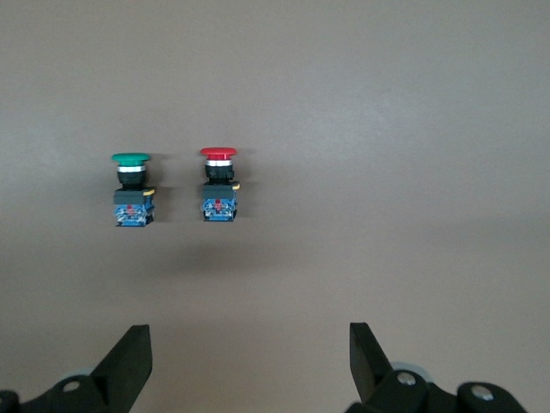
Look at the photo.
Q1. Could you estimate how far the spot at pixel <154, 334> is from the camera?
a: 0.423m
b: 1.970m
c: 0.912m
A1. a

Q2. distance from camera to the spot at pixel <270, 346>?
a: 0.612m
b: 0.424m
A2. b

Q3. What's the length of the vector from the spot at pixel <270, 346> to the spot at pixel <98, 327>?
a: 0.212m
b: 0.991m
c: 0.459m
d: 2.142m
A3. a

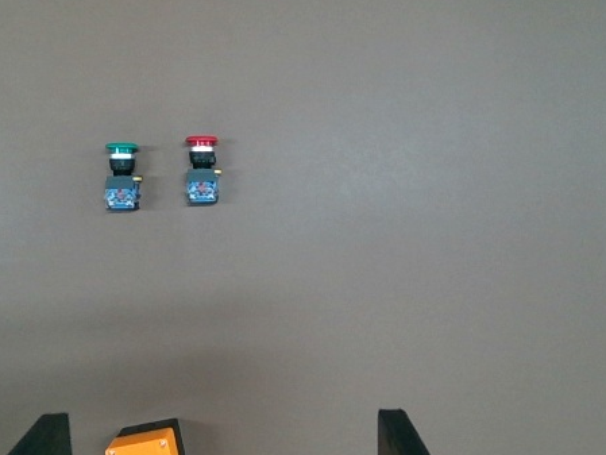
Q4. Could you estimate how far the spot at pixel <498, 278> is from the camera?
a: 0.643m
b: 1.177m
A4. a

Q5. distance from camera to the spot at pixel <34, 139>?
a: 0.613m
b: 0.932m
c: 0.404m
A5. a

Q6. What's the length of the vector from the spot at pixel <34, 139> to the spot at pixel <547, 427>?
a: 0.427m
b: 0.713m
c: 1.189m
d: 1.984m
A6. b

